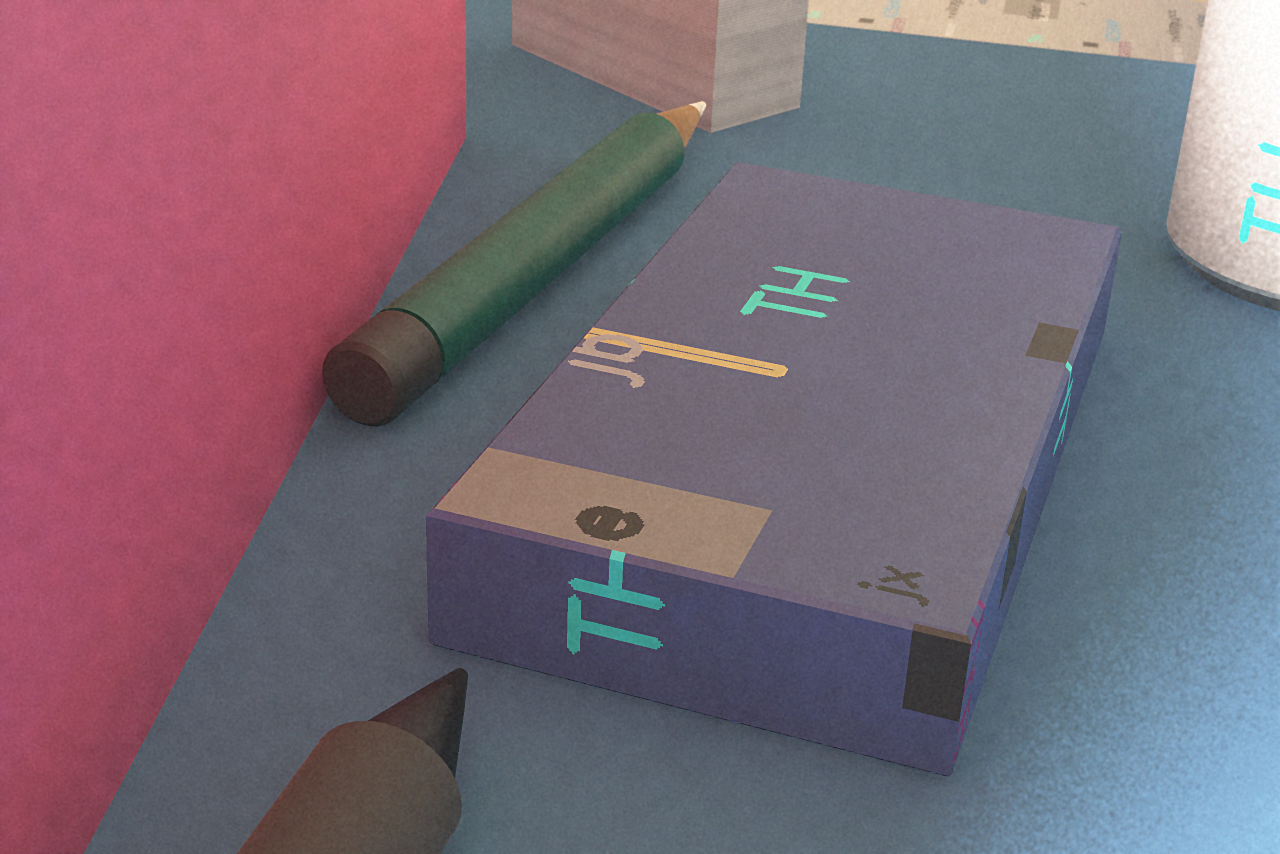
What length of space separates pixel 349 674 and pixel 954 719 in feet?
0.243

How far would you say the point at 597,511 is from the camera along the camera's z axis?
23.4 centimetres

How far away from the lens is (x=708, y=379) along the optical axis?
0.867ft

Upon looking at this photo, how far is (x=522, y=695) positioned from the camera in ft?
0.772

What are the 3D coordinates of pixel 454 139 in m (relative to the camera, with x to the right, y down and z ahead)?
(-0.037, -0.057, 0.383)

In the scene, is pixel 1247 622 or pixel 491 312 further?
pixel 491 312

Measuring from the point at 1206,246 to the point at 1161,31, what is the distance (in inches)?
90.38

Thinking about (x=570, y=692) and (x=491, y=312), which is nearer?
(x=570, y=692)

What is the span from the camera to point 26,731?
0.621 ft

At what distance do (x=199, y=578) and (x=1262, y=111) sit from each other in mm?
193

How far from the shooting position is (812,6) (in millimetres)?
2544

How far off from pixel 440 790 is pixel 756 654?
1.74 inches

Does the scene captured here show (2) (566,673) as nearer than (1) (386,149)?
Yes

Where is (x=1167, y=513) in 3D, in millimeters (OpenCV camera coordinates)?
(76, 12, 278)

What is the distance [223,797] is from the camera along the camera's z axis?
0.217m

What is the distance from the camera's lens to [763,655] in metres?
0.225

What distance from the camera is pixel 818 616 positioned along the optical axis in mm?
220
